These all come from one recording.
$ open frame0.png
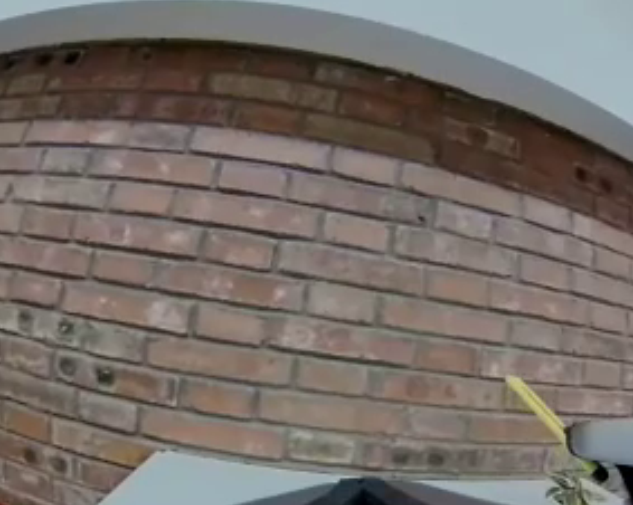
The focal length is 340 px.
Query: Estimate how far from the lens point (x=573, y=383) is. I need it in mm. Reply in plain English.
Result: It's roughly 499 mm from the lens.
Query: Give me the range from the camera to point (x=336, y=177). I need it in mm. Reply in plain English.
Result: Roughly 557 mm from the viewpoint.
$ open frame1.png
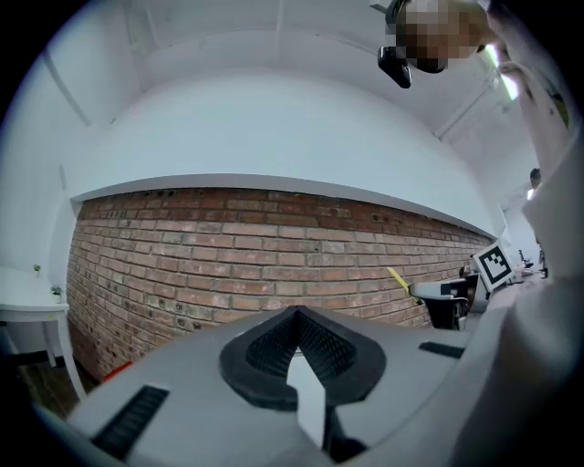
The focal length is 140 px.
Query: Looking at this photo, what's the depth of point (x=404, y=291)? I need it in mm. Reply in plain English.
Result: About 574 mm.
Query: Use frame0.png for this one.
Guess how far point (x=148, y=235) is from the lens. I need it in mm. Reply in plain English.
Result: Somewhere near 529 mm.
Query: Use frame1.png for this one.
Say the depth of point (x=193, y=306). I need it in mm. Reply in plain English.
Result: Its depth is about 435 mm.
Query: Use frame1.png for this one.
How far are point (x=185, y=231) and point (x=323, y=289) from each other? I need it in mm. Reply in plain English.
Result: Somewhere around 641 mm.
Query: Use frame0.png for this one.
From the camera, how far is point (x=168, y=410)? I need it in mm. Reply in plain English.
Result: Around 477 mm.
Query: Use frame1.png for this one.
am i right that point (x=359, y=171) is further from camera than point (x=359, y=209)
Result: No
